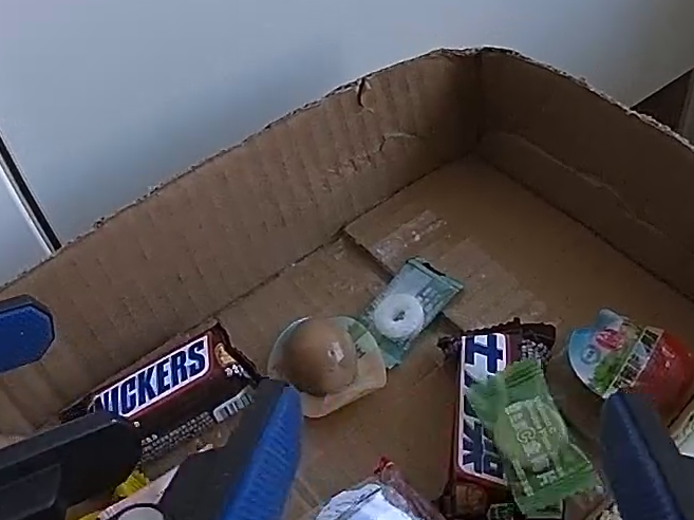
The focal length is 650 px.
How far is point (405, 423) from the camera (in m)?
0.219
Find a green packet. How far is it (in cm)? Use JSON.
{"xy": [531, 438], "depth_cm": 18.7}
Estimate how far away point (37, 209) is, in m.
0.247
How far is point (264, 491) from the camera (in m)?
0.095
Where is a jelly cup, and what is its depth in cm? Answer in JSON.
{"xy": [626, 358], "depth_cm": 20.8}
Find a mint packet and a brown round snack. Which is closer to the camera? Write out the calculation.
Mint packet: at (404, 305), depth: about 24.5 cm
Brown round snack: at (319, 358), depth: about 22.1 cm
Comparison: 22.1 < 24.5
Closer to the camera: brown round snack
